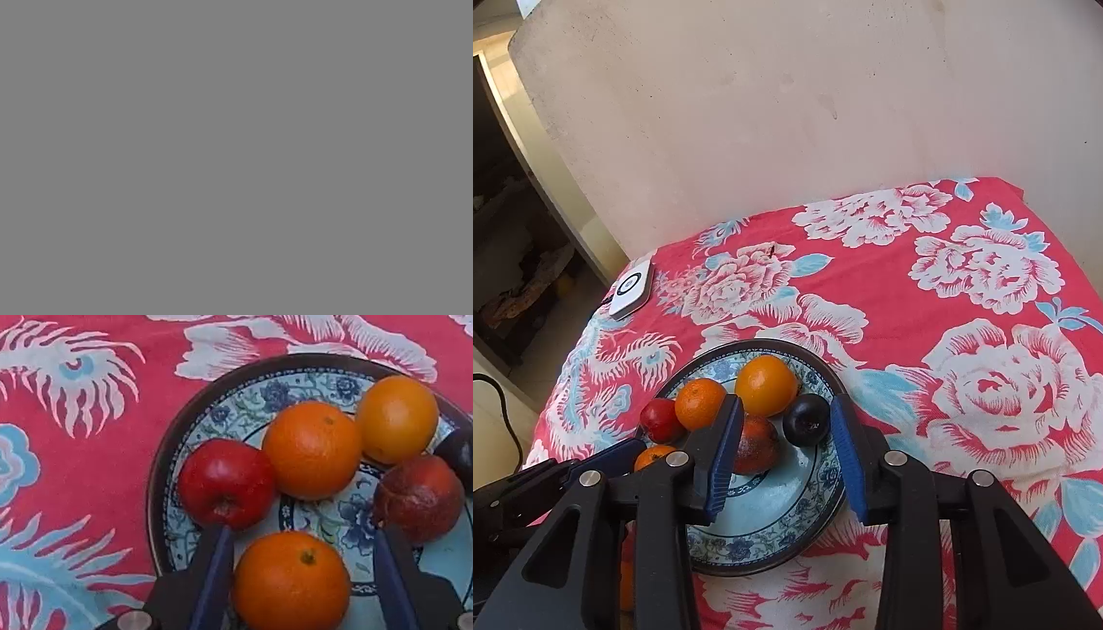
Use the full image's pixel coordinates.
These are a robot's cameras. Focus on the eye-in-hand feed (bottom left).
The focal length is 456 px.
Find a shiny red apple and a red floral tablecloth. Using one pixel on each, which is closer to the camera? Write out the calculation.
Shiny red apple: at (226, 484), depth ≈ 13.2 cm
Red floral tablecloth: at (21, 357), depth ≈ 17.4 cm
Compare the depths: 13.2 < 17.4
Closer to the camera: shiny red apple
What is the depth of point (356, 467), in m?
0.156
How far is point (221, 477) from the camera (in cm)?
13.2
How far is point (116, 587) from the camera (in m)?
0.130
